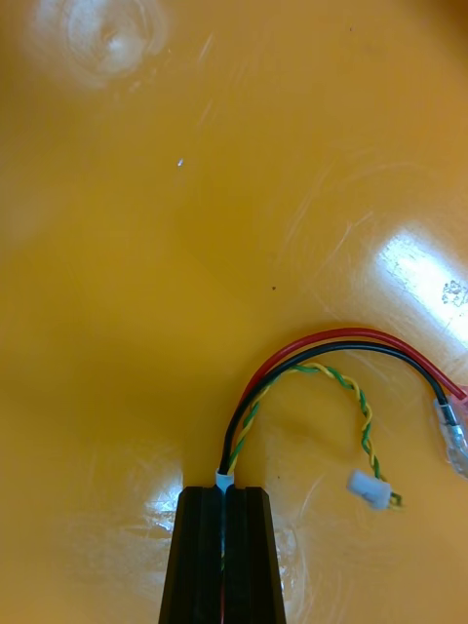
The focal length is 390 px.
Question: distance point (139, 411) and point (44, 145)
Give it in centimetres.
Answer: 6.4 centimetres

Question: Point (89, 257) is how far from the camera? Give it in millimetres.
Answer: 86 millimetres

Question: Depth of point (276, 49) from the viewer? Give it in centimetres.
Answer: 7.6 centimetres

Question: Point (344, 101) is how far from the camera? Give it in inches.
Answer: 3.1 inches

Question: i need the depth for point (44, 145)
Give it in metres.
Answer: 0.079 metres

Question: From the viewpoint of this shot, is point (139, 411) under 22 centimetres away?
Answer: Yes

